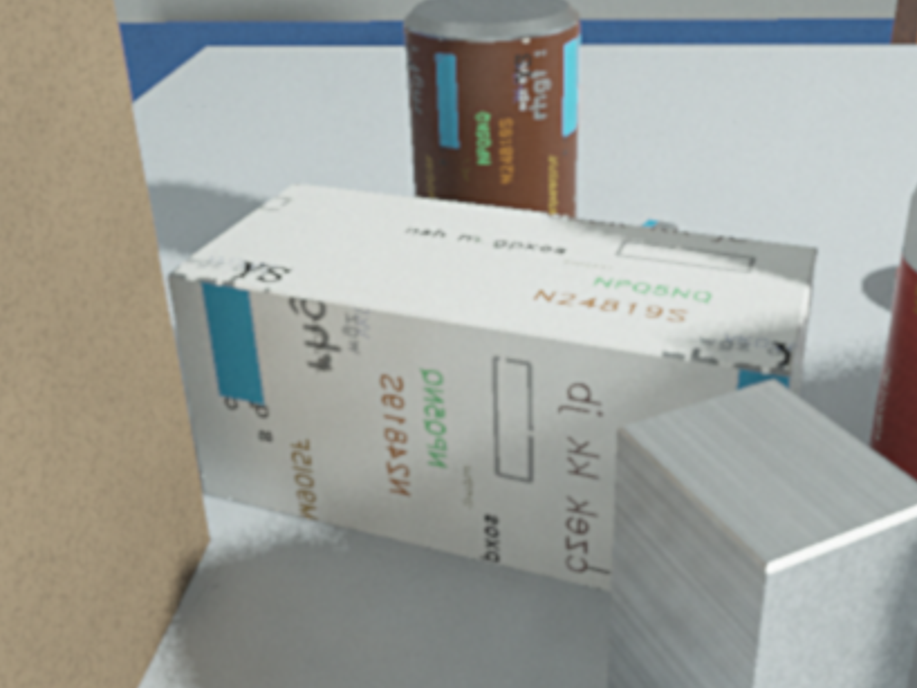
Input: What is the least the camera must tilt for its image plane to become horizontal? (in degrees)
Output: 60 degrees
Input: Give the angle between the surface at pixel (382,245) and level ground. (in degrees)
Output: 0 degrees
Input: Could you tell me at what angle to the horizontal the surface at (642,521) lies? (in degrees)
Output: 90 degrees
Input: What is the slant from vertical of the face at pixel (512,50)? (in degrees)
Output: 1 degree
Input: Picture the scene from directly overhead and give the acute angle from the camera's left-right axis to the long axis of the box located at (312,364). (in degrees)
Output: 22 degrees
